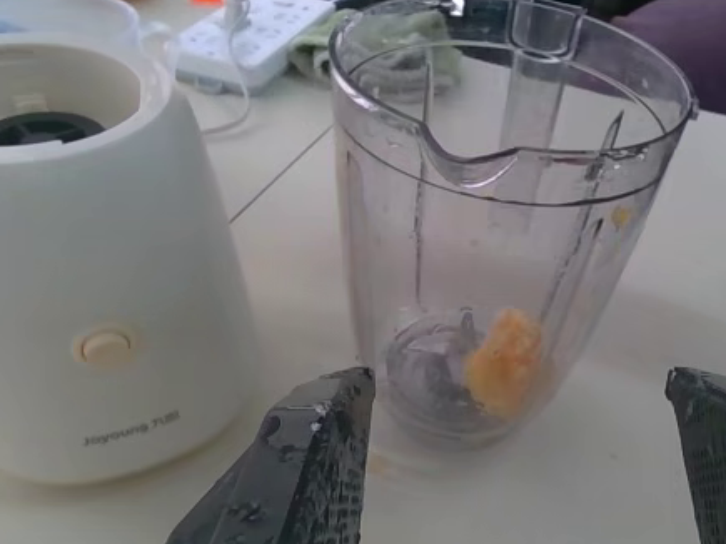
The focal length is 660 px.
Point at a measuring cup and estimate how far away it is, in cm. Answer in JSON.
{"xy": [511, 127], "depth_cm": 29.4}
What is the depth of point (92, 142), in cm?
22.2
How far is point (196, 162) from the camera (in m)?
0.252
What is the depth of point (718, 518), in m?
0.084
